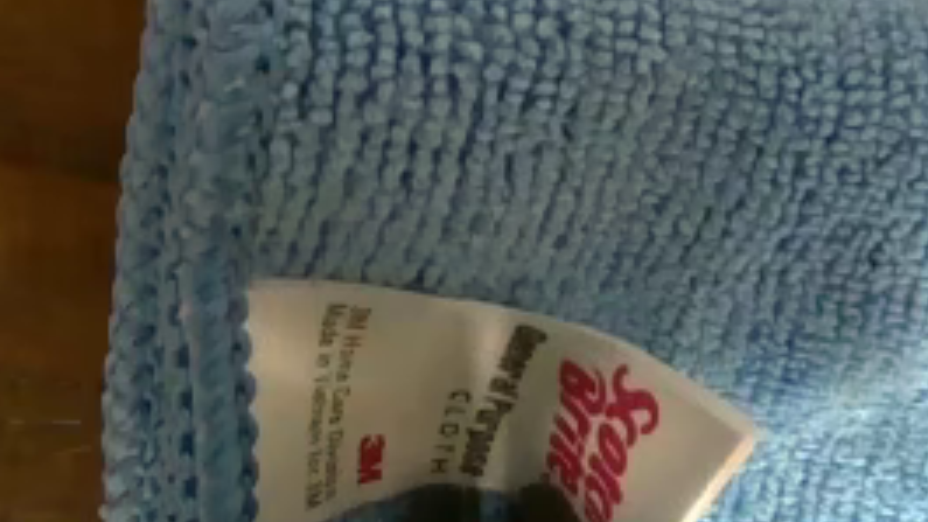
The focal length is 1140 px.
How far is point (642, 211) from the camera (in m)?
0.084
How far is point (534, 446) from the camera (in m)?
0.089
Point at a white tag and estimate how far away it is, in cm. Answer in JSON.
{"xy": [421, 390], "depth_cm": 8.5}
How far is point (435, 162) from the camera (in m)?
0.078
